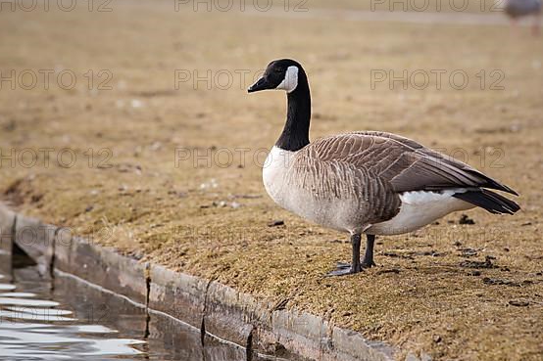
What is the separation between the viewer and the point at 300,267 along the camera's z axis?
15.9 meters

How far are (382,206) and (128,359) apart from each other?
7.21 feet

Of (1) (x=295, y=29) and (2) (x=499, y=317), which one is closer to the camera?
(2) (x=499, y=317)

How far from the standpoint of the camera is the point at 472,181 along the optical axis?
14.1m

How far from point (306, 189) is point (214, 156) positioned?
435 inches

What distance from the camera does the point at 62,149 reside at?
1063 inches

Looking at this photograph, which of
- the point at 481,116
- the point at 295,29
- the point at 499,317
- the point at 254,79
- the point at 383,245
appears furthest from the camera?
the point at 295,29

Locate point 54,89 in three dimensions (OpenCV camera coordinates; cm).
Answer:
(-386, -162, 3635)

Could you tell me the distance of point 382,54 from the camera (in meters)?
44.9

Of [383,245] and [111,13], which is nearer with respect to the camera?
[383,245]

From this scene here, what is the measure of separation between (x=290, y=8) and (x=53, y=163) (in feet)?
152

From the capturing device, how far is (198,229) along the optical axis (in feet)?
61.3

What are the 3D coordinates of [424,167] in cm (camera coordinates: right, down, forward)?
(109, -9, 1446)

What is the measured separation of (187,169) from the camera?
24359mm

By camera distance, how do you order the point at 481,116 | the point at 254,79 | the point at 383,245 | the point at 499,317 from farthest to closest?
the point at 254,79 > the point at 481,116 > the point at 383,245 > the point at 499,317

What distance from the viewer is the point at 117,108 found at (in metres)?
33.0

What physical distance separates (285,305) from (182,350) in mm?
1142

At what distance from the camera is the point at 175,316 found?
16872 millimetres

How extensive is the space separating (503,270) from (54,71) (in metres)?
25.3

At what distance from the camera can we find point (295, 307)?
14.6m

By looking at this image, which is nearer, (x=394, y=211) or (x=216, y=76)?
(x=394, y=211)

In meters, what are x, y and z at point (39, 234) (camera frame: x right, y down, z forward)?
(-2.37, 0.55, 20.94)

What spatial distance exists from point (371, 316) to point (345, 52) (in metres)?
31.8
